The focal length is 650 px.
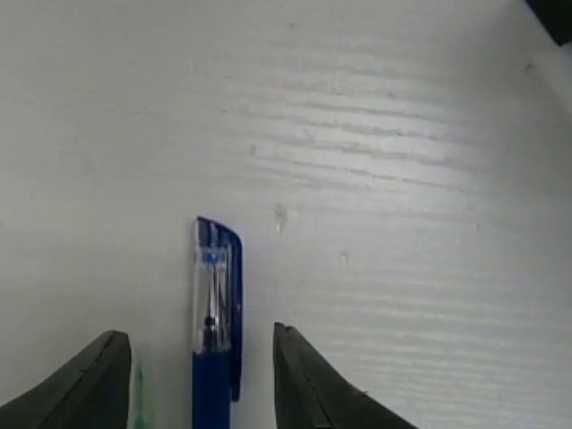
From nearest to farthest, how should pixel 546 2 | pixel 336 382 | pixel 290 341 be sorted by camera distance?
pixel 336 382, pixel 290 341, pixel 546 2

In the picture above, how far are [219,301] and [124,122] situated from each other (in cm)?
5.7

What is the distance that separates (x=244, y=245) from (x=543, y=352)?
8.8 centimetres

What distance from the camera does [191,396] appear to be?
7.04 inches

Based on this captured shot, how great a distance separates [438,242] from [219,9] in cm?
8.9

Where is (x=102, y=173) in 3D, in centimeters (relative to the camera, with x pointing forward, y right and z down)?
(18.1, -5.2, -1.2)

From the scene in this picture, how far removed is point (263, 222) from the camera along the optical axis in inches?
7.17

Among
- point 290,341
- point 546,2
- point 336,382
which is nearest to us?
point 336,382

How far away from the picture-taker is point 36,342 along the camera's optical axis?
0.178 meters

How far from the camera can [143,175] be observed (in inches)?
7.15

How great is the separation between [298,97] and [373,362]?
0.251 ft

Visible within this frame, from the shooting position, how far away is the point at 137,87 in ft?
0.600

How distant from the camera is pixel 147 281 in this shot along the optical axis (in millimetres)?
180

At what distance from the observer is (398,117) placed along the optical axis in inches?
7.28

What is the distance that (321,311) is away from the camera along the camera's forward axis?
7.15 inches

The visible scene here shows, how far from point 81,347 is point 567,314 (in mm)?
136

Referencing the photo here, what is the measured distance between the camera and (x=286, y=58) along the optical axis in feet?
0.606

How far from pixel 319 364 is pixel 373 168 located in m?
0.081

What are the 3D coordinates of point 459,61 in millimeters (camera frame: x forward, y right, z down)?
(186, 47, -42)

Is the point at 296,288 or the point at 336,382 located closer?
the point at 336,382

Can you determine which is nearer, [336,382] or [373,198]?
[336,382]

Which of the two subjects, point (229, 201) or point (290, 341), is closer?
point (290, 341)

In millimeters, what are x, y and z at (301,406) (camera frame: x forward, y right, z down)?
(96, 2, 29)
